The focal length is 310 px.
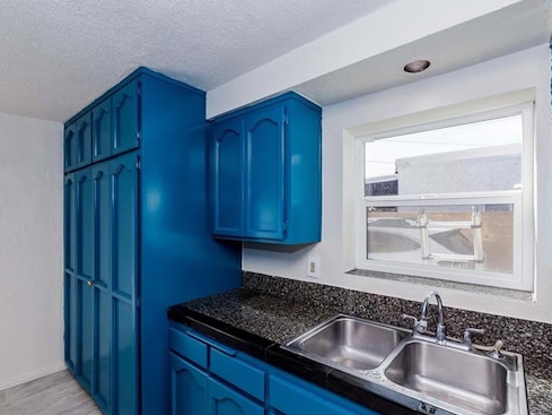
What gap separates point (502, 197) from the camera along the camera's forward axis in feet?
4.90

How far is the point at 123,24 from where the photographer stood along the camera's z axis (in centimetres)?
137

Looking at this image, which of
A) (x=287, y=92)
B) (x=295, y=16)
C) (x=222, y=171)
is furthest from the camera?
(x=222, y=171)

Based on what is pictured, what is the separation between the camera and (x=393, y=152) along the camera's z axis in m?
1.87

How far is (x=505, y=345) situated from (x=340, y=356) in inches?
28.6

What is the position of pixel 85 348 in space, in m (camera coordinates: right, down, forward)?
(-1.51, 1.11, 2.33)

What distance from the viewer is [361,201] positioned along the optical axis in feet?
6.45

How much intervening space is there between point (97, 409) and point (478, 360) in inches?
97.0

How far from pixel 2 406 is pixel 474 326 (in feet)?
10.4

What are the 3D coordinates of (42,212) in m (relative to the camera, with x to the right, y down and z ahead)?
(-2.06, 0.04, 2.62)

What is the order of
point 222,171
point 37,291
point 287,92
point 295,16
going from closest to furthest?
point 295,16, point 287,92, point 222,171, point 37,291

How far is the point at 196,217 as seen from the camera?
202 cm

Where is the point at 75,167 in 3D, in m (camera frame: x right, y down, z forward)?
(-1.68, -0.33, 2.49)

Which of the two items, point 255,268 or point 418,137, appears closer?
point 418,137

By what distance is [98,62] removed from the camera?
169 cm

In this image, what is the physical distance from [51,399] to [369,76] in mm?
3133

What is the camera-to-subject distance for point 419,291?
157 cm

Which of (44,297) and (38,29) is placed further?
(44,297)

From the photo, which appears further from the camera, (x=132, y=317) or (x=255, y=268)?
(x=255, y=268)

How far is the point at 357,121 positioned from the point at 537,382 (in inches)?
55.9

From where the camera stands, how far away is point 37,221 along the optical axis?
259 centimetres

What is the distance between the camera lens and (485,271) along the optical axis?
1.54 m

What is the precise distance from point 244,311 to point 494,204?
4.64ft
